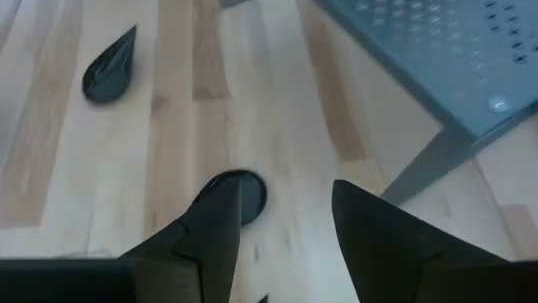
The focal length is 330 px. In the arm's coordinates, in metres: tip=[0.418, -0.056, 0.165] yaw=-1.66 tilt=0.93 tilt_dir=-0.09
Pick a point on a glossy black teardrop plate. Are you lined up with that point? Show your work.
Glossy black teardrop plate: pixel (108, 74)
Going straight down, the gripper lands at: (270, 279)
Offset right in the image ≈ -0.167 m
Offset up in the image ≈ 0.197 m
Image right, in the arm's axes = (cos(yaw), sin(yaw)) = (cos(-1.66), sin(-1.66)) = (-0.089, -0.996)
Image up, in the arm's axes = (-sin(yaw), cos(yaw)) = (0.996, -0.089)
Move = offset right × image right + offset up × image up = -0.167 × (-0.089, -0.996) + 0.197 × (0.996, -0.089) = (0.211, 0.149) m
Goal = tip + move = (0.418, -0.056) + (0.211, 0.149) = (0.629, 0.093) m
Length of the move = √(0.211² + 0.149²) = 0.258 m
Lined up (within 0.02 m)? 0.258 ≥ 0.02, so no
